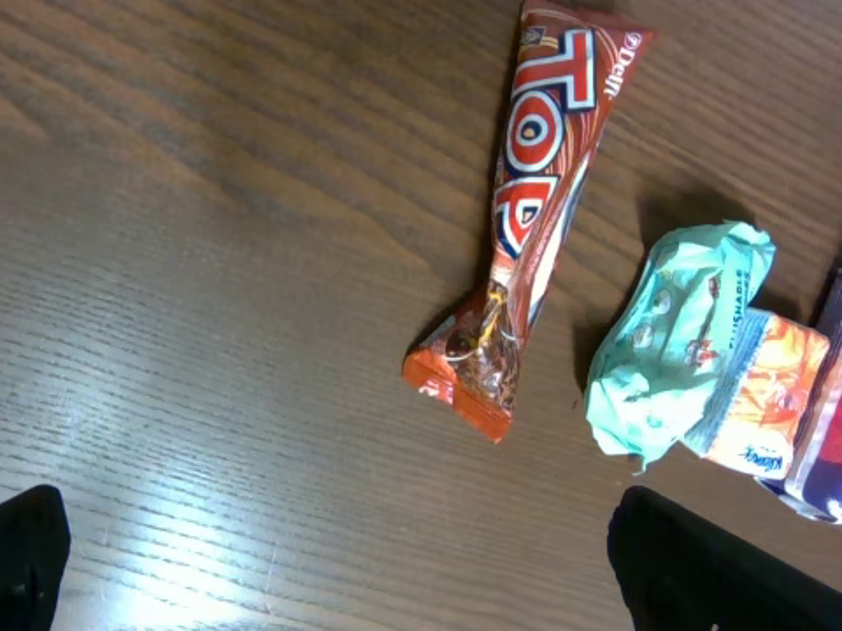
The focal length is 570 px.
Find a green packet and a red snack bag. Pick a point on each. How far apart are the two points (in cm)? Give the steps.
Green packet: pixel (662, 356), depth ~ 24.0 cm
Red snack bag: pixel (581, 46), depth ~ 20.9 cm
Difference in the image plane ~ 12.6 cm
Depth difference = 24.0 - 20.9 = 3.1 cm
Total distance = sqrt(difference in the image plane**2 + depth difference**2) = sqrt(12.6**2 + 3.1**2) = 13.0 cm
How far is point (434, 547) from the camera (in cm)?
27.7
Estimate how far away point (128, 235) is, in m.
0.22
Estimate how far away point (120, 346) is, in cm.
22.8
